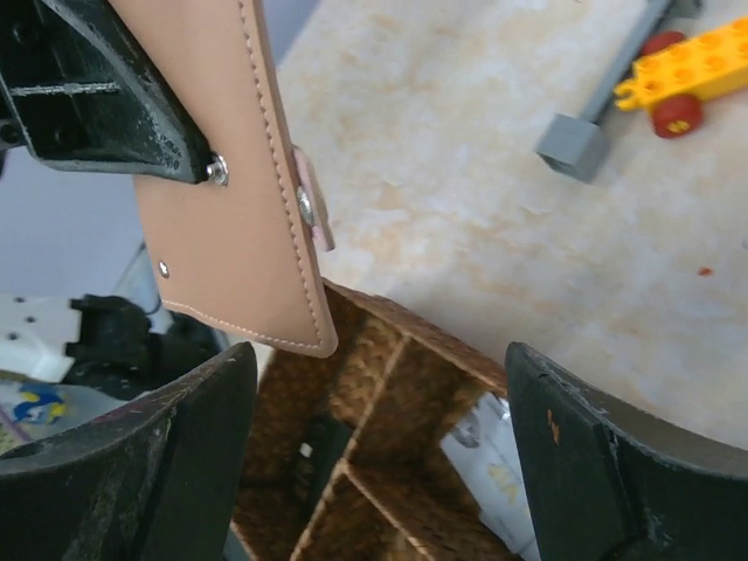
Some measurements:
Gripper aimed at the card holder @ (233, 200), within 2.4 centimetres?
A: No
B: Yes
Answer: A
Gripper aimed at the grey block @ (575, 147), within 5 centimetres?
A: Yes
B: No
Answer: B
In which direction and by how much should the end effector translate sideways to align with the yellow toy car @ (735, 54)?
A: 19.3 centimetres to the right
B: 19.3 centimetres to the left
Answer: A
